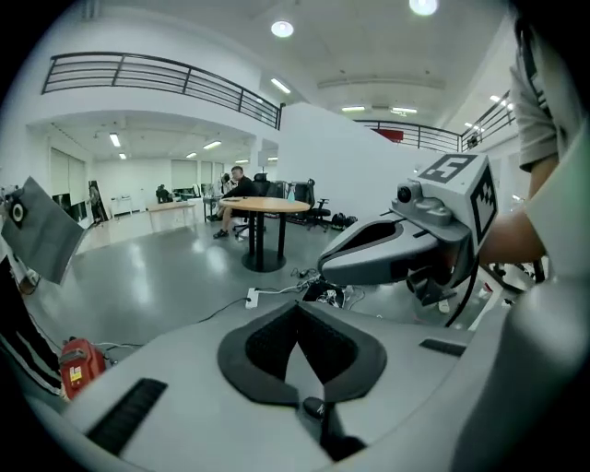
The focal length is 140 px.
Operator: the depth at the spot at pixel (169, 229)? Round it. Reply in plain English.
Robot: The spot at pixel (169, 229) sits about 2.5 m away.
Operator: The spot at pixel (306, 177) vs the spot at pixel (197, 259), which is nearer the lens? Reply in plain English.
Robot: Looks like the spot at pixel (197, 259).
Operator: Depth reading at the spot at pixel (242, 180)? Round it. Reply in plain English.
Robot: Around 2.2 m.
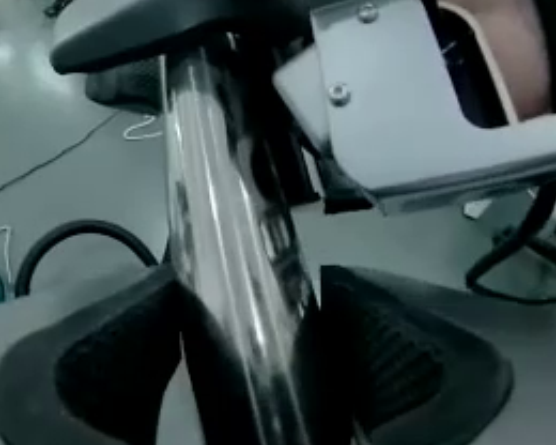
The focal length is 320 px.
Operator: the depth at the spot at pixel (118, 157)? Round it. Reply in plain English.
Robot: The spot at pixel (118, 157) sits about 1.2 m away.
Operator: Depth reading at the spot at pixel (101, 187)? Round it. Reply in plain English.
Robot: Around 1.1 m.
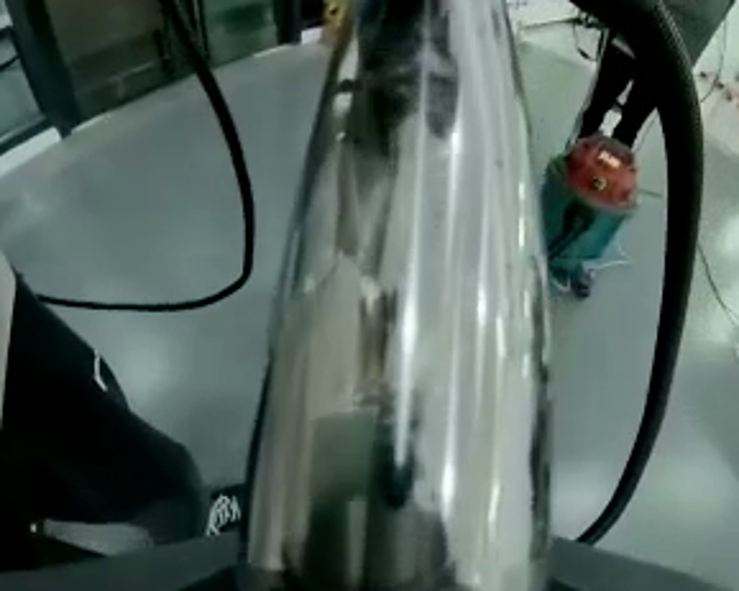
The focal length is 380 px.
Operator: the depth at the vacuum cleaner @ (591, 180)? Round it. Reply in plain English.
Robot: The vacuum cleaner @ (591, 180) sits about 1.1 m away.
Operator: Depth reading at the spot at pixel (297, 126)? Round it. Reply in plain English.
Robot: Around 1.9 m.
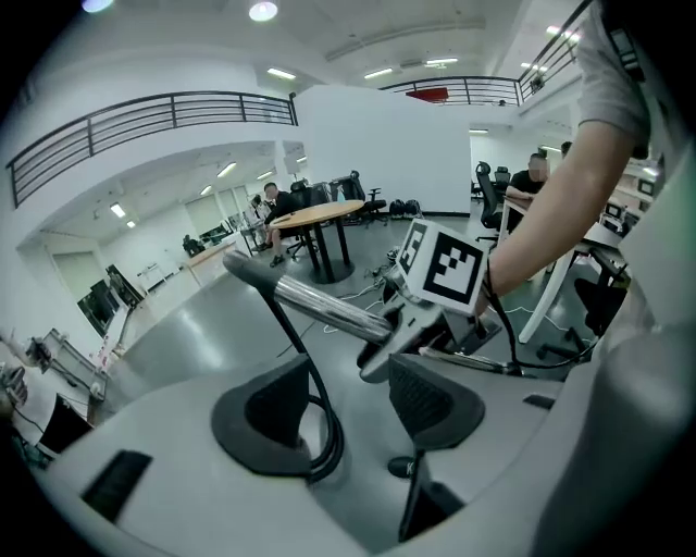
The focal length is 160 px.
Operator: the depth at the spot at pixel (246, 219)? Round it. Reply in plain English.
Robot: The spot at pixel (246, 219) sits about 3.7 m away.
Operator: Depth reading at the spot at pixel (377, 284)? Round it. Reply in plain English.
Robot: Around 1.6 m.
